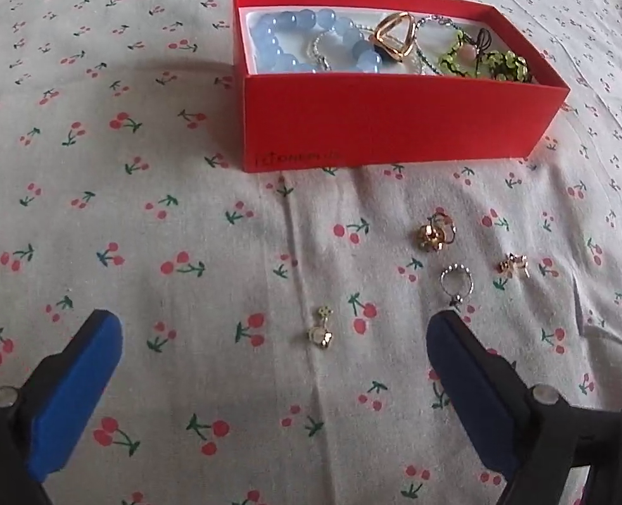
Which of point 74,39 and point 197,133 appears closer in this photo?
point 197,133

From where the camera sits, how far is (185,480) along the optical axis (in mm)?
116

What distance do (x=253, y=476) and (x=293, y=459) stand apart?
0.61 inches

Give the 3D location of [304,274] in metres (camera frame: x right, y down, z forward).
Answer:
(-0.003, 0.009, 0.162)

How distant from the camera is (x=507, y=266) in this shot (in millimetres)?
176

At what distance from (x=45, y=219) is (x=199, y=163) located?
8.0 centimetres

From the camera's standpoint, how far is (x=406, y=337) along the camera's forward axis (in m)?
0.156

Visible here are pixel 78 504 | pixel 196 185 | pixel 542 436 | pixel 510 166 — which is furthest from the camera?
pixel 510 166

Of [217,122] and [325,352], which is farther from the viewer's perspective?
[217,122]

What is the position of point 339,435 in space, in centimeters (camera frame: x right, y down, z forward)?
(1.1, 6.7, 13.1)

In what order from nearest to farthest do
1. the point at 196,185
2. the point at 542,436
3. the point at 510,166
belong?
the point at 542,436, the point at 196,185, the point at 510,166

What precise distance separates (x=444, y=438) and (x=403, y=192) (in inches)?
4.58

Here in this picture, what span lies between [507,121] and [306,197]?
117 millimetres

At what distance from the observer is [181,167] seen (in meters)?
0.172

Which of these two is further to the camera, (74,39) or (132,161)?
(74,39)

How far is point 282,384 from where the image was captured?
0.456 feet

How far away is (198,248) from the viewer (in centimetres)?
16.0

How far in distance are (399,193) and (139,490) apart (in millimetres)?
173

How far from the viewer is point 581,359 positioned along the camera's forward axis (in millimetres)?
152

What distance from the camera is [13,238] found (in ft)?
0.474

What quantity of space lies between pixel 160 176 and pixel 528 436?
0.172 meters

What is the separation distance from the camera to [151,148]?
17.5cm

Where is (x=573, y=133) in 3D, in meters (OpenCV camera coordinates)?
(0.194, -0.079, 0.228)
